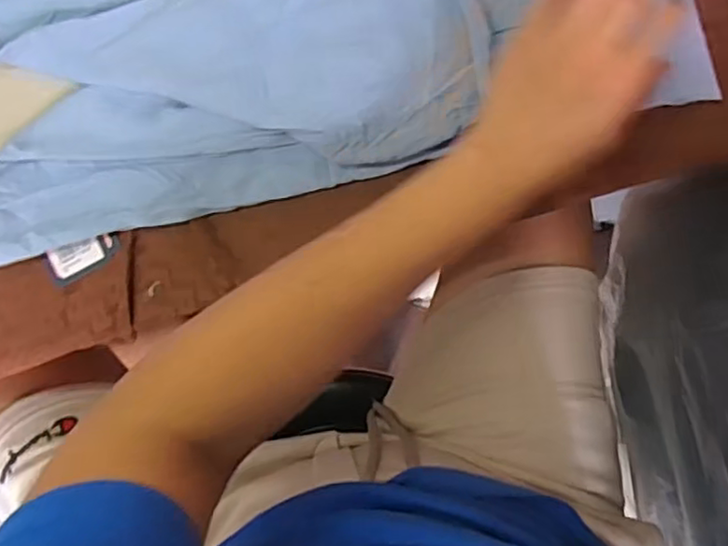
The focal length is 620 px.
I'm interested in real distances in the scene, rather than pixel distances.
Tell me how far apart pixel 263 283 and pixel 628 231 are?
0.373m

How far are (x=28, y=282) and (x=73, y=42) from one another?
0.562 feet

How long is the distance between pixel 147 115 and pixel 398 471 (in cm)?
30.4

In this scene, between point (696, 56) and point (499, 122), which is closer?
point (499, 122)

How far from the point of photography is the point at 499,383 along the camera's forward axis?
502 mm

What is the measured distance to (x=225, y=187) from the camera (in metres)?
0.431

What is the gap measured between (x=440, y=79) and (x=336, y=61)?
0.069 m

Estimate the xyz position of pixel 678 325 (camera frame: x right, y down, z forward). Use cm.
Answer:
(23.0, 3.6, 44.9)

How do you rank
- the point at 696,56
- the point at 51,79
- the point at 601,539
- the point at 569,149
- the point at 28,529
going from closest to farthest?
the point at 28,529, the point at 569,149, the point at 696,56, the point at 51,79, the point at 601,539

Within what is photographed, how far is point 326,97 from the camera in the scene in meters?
0.393

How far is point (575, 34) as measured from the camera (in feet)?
1.020

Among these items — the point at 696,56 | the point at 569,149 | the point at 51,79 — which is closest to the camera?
the point at 569,149

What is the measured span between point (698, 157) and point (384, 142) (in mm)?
221

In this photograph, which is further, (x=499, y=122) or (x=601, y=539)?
(x=601, y=539)

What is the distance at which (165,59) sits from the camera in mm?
411

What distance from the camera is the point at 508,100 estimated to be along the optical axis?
1.072 feet

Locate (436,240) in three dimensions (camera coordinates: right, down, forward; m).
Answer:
(0.039, -0.019, 0.321)

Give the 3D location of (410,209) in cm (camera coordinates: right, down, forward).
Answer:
(2.5, -3.4, 31.9)

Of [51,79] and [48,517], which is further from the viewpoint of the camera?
[51,79]

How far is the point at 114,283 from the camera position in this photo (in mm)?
449

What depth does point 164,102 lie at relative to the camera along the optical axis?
0.424 m

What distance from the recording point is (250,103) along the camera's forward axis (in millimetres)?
406

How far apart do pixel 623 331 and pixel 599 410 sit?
70 mm
